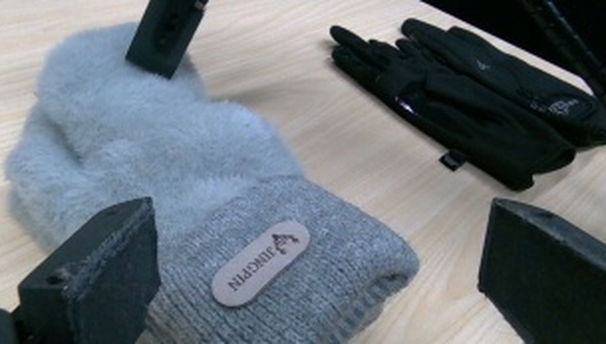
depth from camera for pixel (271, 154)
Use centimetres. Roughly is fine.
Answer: 19cm.
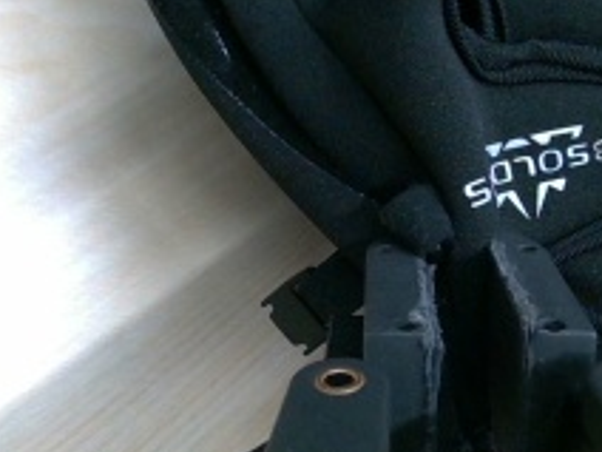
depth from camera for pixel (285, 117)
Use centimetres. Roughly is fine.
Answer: 10cm.
